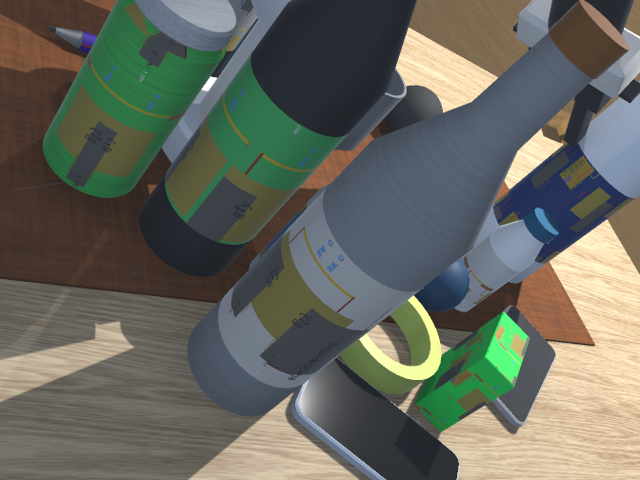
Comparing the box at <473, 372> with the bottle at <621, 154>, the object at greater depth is the bottle.
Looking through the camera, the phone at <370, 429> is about 49 centimeters away.
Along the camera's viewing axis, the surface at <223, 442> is 42 centimeters out.
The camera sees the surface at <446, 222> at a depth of 33 centimeters.
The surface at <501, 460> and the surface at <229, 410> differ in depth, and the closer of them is the surface at <229, 410>.
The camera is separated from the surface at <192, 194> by 44 centimeters.
